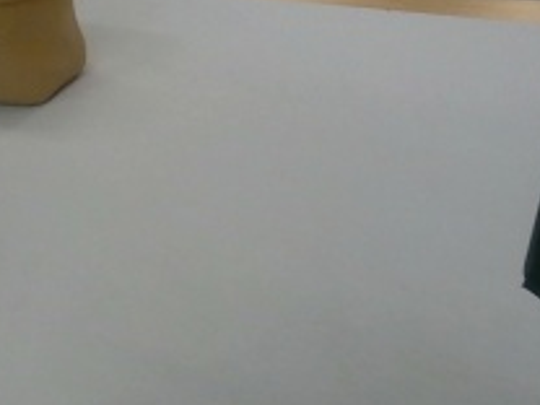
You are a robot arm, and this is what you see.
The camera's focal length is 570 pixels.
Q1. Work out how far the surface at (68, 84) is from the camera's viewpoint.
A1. Approx. 0.317 m.

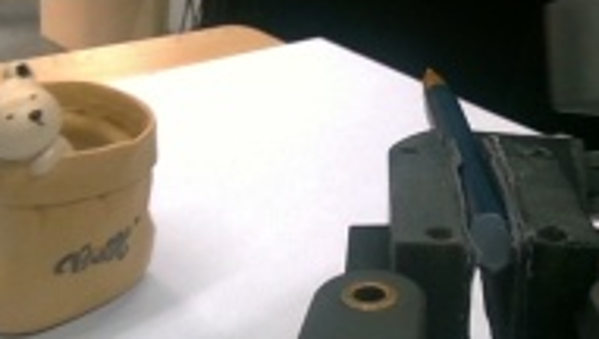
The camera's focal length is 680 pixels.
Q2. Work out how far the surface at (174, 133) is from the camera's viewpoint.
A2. Approx. 0.450 m.

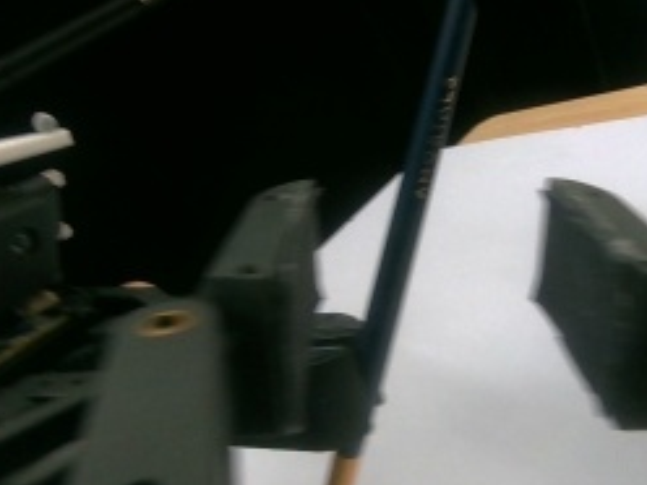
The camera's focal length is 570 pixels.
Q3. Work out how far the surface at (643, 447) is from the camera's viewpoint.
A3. Approx. 0.202 m.

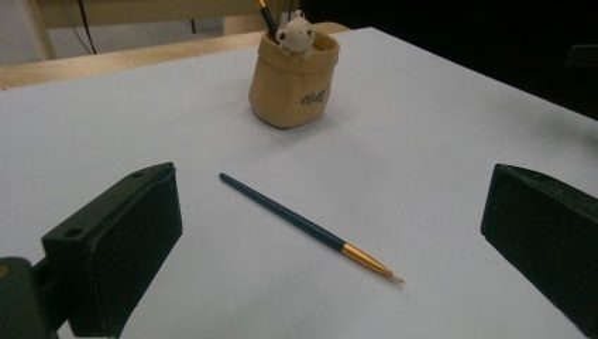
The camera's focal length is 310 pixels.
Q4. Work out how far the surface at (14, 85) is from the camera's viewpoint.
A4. Approx. 0.323 m.

